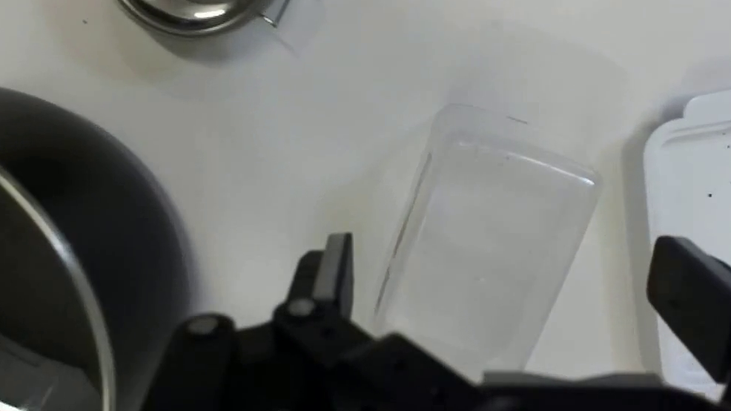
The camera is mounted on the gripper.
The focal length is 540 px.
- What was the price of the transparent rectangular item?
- The photo cannot tell.
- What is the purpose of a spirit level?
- A spirit level shows whether a surface is perfectly horizontal or vertical.
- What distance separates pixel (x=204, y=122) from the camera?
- 13.3 inches
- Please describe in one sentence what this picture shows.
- A black gripper is positioned above a white surface holding a clear rectangular plastic container, a dark round vessel with a shiny rim, a white plastic item and part of a shiny metal object.
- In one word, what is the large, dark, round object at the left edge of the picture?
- Pot
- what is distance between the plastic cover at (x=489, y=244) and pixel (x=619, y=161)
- 3.5 inches
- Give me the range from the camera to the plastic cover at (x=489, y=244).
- 13.0 inches
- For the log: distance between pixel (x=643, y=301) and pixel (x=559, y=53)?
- 6.2 inches
